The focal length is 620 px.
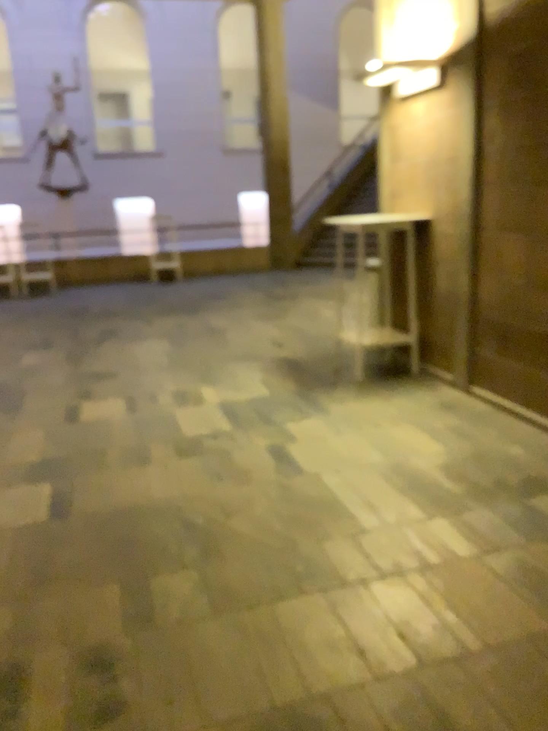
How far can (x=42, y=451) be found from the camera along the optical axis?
362cm

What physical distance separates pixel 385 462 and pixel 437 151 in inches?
87.2

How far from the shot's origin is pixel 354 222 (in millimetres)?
4457

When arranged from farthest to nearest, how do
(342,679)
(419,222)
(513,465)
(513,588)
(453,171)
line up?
(419,222)
(453,171)
(513,465)
(513,588)
(342,679)

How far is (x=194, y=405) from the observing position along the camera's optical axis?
4.28 m

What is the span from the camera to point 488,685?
174cm

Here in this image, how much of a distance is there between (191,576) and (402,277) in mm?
3082

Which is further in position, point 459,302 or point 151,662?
point 459,302

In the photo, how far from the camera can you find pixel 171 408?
425cm

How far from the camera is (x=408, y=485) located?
2949 millimetres

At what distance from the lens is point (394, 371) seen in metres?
4.76

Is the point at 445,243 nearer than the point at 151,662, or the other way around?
the point at 151,662

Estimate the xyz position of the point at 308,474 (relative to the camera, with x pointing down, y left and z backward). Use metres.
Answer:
(0.59, -0.18, -3.13)

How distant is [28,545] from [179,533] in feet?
2.08

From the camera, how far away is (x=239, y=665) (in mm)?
1862

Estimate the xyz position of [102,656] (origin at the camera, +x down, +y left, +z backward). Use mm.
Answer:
(931, 529, -1932)

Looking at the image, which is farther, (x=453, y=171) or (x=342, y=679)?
(x=453, y=171)

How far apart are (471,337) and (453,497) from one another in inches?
62.5

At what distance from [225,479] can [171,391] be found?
64.5 inches

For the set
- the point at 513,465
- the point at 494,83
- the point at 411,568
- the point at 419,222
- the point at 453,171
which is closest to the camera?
the point at 411,568

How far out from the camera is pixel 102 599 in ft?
7.22

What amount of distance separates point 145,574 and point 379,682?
982 mm

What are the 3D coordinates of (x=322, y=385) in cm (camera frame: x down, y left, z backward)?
(21, -37, -457)
